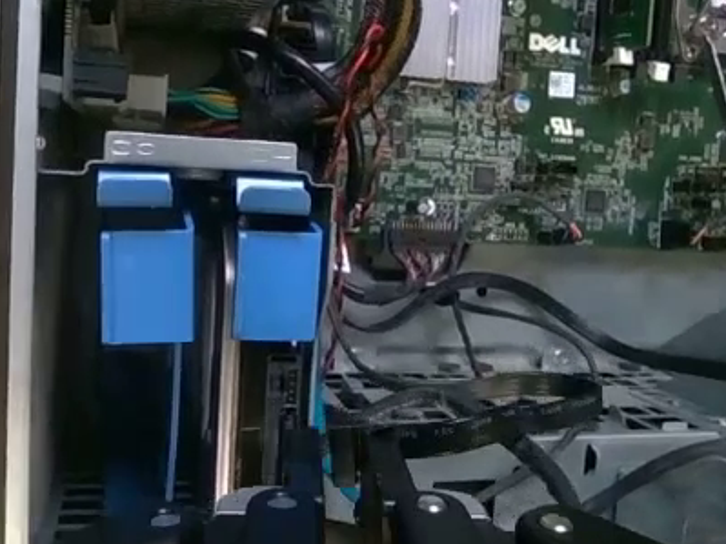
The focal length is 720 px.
Q: How far off is pixel (688, 237) from whoever took this picture?
A: 0.370m
Q: i need the depth for pixel (488, 241)
A: 0.338m
Q: Find which of pixel (357, 282) and pixel (137, 530) lies farther from the camera.
A: pixel (357, 282)
Q: Determine whether pixel (19, 170) or pixel (273, 235) is closer to the camera.
A: pixel (19, 170)
Q: Camera-to-pixel (306, 366) range?
A: 0.181m
